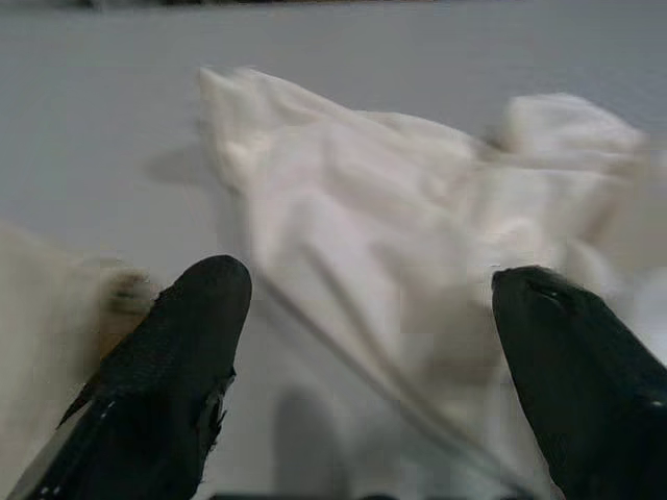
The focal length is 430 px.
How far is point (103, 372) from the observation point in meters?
0.061

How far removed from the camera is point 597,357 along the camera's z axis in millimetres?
64

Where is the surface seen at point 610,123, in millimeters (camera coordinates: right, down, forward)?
(129, -60, 197)

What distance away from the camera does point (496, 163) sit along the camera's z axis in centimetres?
19.8

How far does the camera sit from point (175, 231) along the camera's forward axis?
182 mm

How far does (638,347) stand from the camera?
6.4 centimetres

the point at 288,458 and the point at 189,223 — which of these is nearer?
the point at 288,458

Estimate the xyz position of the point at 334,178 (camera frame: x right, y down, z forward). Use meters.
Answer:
(0.000, -0.031, 0.179)

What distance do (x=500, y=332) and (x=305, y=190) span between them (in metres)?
0.109

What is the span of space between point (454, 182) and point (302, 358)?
0.355ft

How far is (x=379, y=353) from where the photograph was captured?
13.9 cm

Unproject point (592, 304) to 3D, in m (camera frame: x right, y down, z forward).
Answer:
(0.044, 0.009, 0.072)

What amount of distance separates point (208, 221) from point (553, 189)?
14.9 centimetres

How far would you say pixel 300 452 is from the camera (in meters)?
0.124

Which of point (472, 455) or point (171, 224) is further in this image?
point (171, 224)

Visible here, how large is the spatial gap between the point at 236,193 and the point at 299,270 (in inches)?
2.63

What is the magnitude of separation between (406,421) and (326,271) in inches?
2.20

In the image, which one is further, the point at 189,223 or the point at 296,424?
the point at 189,223

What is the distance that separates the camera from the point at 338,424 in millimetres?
129

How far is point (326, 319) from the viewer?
0.145 m

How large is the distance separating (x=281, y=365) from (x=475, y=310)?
6.5cm
